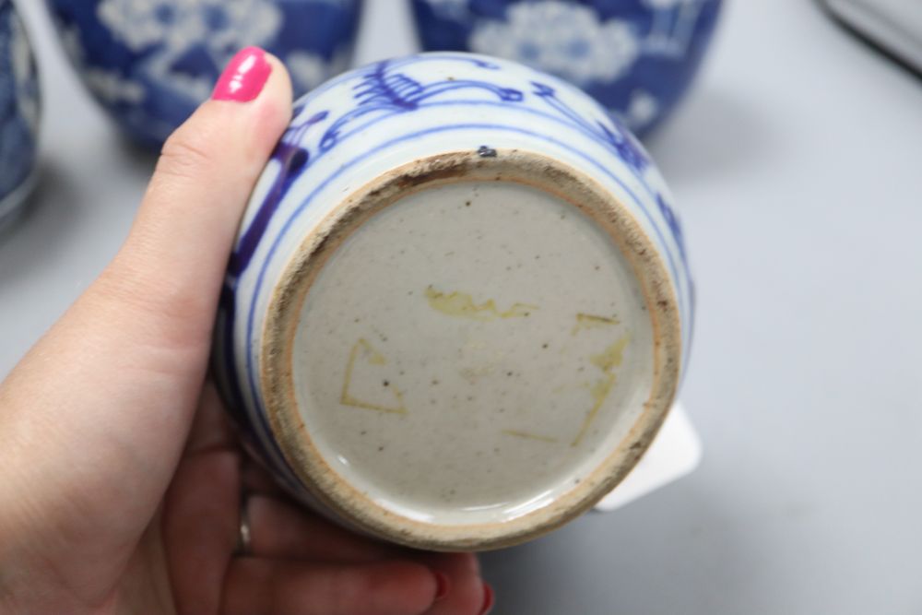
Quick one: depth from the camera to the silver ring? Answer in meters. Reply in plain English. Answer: Looks like 0.368 m.
